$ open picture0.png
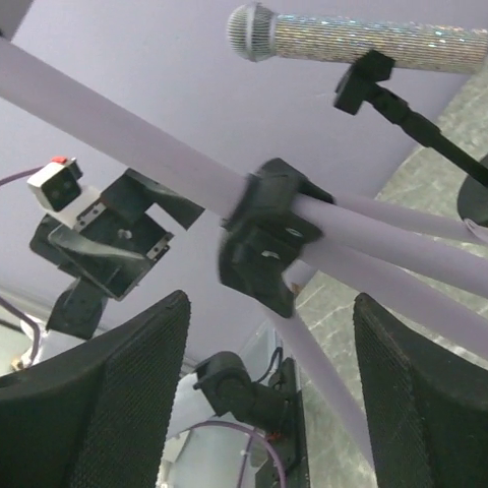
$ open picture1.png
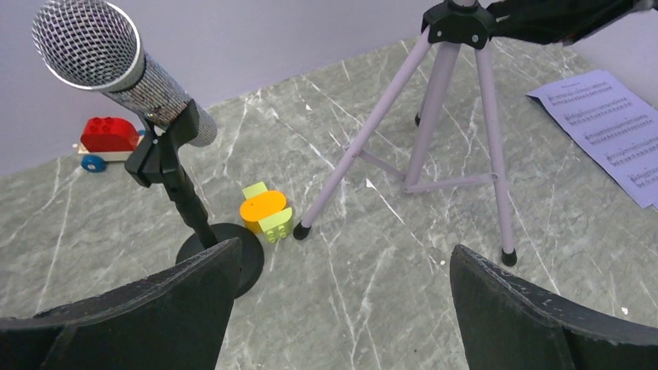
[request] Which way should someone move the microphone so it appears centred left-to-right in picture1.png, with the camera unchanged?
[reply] Right
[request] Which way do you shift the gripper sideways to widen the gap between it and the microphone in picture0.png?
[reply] Left
